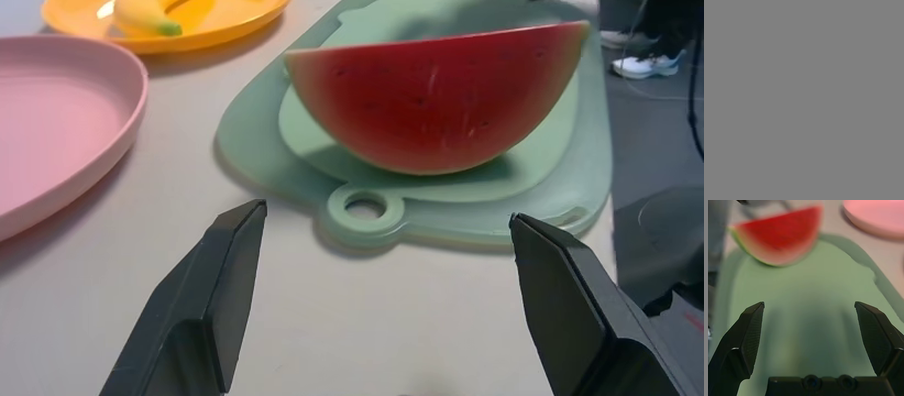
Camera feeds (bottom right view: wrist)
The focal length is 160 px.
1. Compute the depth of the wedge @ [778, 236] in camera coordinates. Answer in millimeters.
~206 millimeters.
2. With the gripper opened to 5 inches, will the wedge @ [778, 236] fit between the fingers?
Yes.
